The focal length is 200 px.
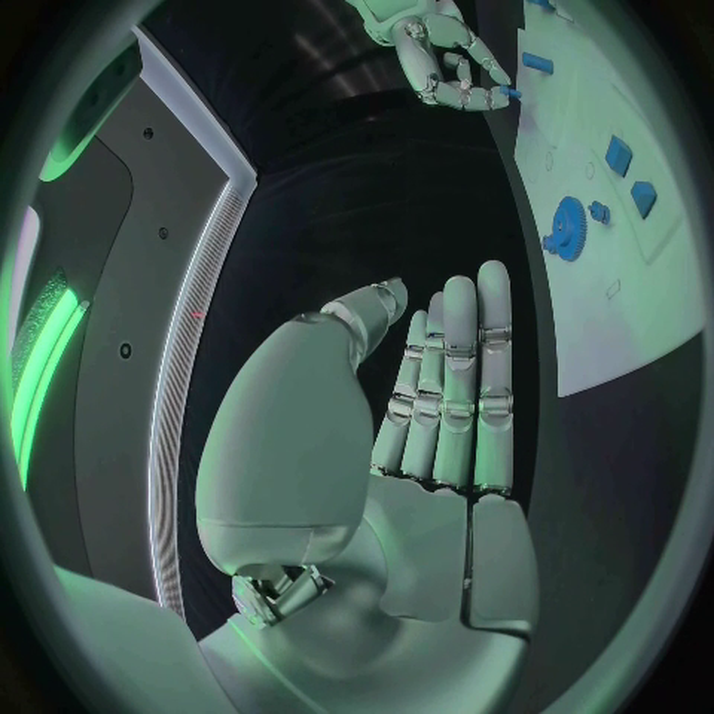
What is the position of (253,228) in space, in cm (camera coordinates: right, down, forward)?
(-76.3, -73.2, 121.8)

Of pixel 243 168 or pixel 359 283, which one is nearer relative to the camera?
pixel 359 283

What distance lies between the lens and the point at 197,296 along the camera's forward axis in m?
1.157

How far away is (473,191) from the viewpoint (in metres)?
0.711

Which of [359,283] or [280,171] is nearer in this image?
[359,283]

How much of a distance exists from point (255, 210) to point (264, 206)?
0.102m

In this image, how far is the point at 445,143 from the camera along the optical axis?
79.8 cm

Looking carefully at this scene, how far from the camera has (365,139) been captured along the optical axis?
3.261 ft

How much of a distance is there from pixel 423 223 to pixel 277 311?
764 mm

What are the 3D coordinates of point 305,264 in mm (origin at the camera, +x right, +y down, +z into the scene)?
(-274, -370, 953)

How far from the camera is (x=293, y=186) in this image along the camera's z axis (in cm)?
114.2

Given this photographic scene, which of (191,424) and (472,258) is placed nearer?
(472,258)

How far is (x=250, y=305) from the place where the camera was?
3.446ft

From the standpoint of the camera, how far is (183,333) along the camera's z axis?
110.3 cm

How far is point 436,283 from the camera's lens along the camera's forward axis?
2.311 ft

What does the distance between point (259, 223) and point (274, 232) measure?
233 millimetres

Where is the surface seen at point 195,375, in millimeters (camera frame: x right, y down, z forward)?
(-1185, 114, 1162)

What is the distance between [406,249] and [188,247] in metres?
1.475

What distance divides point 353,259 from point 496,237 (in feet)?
2.015

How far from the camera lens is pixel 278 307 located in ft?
3.160

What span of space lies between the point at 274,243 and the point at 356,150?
26.90 inches
